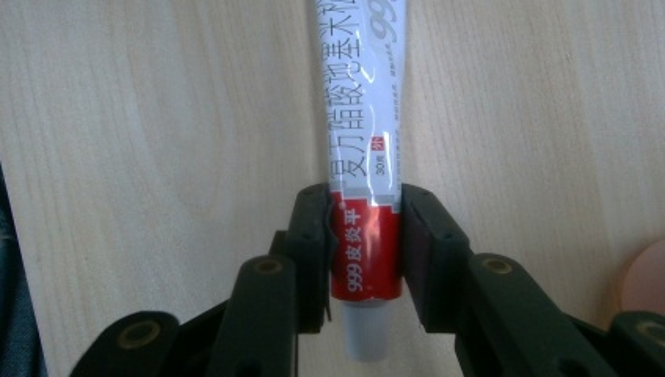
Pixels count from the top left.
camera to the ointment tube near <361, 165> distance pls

8.7 centimeters

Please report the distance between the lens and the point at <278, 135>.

11.3 centimeters

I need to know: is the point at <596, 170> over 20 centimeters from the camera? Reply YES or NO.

NO

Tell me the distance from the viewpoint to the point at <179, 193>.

11.3 centimeters

